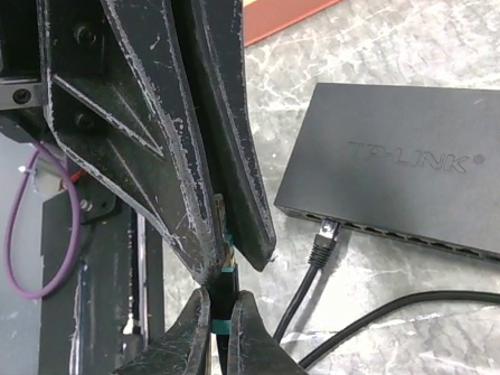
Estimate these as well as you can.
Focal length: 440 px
how much to nudge the hand left or right for the switch at (x=422, y=169)
Options: left: 118 mm | right: 118 mm
-> right: 118 mm
Teleop check — nudging the hand 300 mm forward, would it still be short of the switch at (x=422, y=169)?
Options: Yes | No
-> No
Please estimate the fingertips' distance from the plug at (x=226, y=277). Use millimeters.
-> 21 mm
